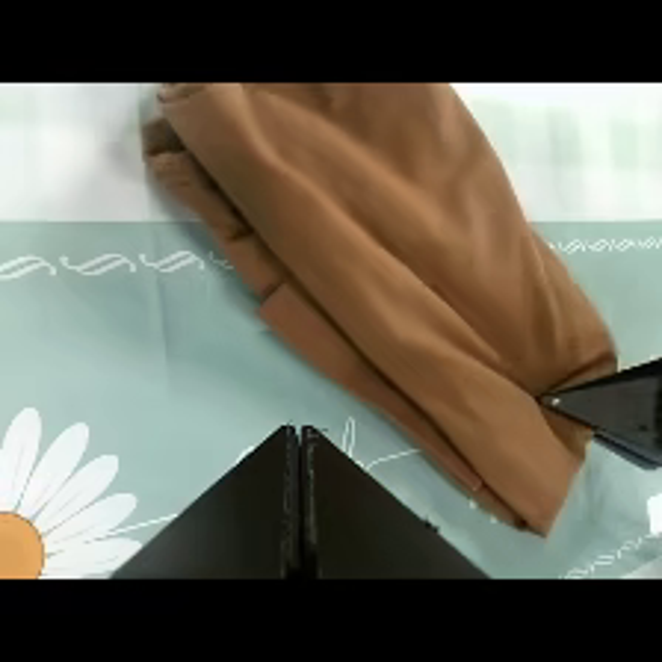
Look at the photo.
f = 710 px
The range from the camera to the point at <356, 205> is 0.355 m.
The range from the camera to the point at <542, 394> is 0.418 m.
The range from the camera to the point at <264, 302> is 0.341 m.
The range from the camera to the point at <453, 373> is 0.376 m.
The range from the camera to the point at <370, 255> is 0.352 m.
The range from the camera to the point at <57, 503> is 0.284 m.
